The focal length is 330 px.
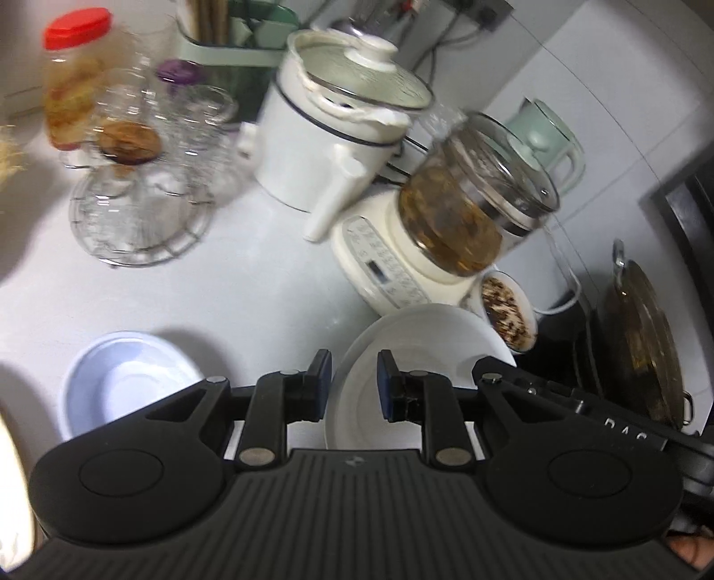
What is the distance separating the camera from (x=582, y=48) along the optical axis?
548 millimetres

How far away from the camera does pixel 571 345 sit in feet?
1.731

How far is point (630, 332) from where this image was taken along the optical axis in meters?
0.370

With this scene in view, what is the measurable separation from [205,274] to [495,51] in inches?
31.40

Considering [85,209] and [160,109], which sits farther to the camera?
[160,109]

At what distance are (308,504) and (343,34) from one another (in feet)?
1.558

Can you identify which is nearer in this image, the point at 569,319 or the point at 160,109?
the point at 160,109

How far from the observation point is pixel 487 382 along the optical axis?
0.325 ft

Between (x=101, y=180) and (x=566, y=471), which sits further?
(x=101, y=180)

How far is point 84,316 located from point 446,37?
75.3 centimetres

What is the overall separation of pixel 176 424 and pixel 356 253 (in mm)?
320

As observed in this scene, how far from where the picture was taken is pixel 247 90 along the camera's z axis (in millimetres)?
381

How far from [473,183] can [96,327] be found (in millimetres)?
385

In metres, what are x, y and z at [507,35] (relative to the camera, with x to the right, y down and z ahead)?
(0.358, -0.584, 0.571)

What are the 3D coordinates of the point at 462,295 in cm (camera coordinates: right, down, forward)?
(14.0, 1.9, 43.0)

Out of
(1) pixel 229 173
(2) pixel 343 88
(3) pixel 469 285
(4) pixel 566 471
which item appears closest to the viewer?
(4) pixel 566 471

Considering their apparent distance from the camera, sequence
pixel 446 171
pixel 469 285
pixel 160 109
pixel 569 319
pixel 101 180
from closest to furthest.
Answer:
pixel 101 180, pixel 160 109, pixel 446 171, pixel 469 285, pixel 569 319

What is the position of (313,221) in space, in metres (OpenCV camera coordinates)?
(-0.045, -0.064, 0.351)

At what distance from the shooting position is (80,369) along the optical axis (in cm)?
17.7

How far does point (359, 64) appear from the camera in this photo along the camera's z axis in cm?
29.2

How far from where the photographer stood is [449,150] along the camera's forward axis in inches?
12.87

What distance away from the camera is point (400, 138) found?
0.352 metres

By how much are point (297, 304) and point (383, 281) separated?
0.099 meters
